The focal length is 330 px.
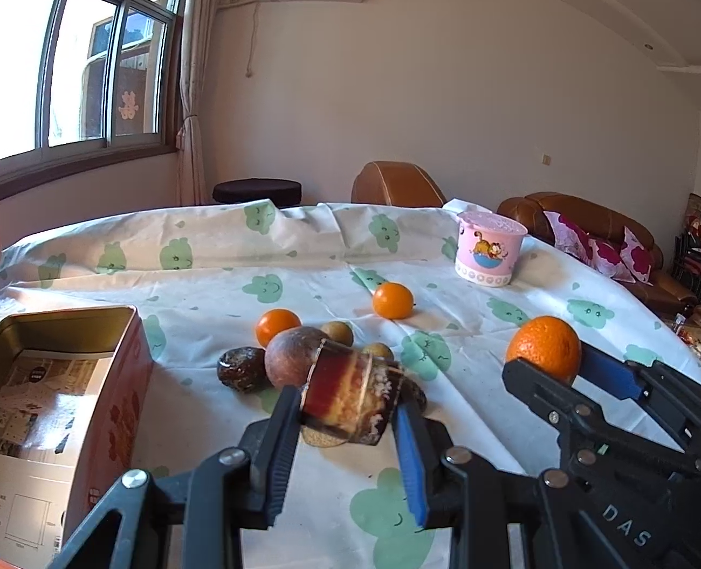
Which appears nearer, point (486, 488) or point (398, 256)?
point (486, 488)

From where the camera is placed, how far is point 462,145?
2.35 meters

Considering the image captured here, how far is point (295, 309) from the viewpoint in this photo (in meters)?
0.32

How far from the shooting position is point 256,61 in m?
2.03

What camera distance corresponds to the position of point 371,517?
0.13m

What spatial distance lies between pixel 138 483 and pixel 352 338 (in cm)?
20.7

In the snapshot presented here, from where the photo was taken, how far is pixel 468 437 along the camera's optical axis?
183mm

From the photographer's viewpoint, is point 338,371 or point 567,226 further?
point 567,226

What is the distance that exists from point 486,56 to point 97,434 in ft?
9.76

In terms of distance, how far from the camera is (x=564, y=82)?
6.764ft

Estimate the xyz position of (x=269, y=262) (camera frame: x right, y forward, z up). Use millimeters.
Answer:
(-101, 406, 29)

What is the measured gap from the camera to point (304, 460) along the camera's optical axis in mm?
162

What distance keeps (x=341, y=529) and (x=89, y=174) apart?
172.8 cm

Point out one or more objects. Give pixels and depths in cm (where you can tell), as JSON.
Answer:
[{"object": "open metal tin", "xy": [57, 319]}, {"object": "brown cylindrical chunk", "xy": [349, 400], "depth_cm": 10.0}]

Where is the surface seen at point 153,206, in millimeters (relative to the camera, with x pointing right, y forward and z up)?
(-1243, 1793, 523)

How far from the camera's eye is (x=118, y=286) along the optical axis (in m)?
0.31

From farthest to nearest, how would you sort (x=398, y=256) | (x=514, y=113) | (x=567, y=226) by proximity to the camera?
(x=514, y=113) → (x=567, y=226) → (x=398, y=256)

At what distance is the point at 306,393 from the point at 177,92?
8.140 feet
